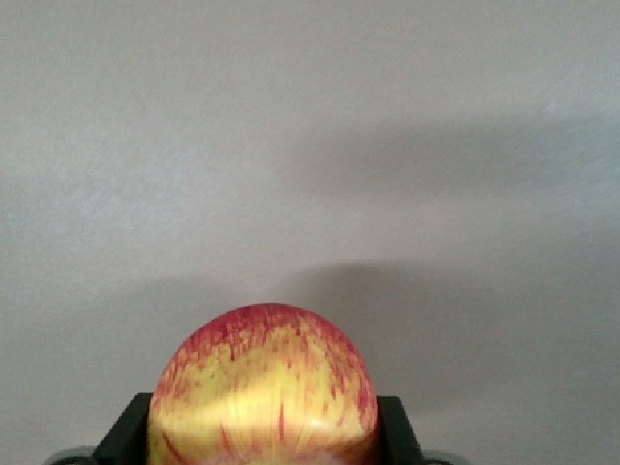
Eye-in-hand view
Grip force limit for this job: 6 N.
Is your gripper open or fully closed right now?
Partly open, around an apple
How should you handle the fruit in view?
I should hold it with a gentle but steady grip so that it doesn't bruise or slip.
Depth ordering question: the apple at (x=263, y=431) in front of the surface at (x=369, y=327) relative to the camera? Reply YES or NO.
YES
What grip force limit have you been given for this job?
My grip force limit for this job is 6 N.
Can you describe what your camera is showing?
A red and yellow apple sits between the two black fingers of my gripper, in front of a plain grey surface with soft shadows.
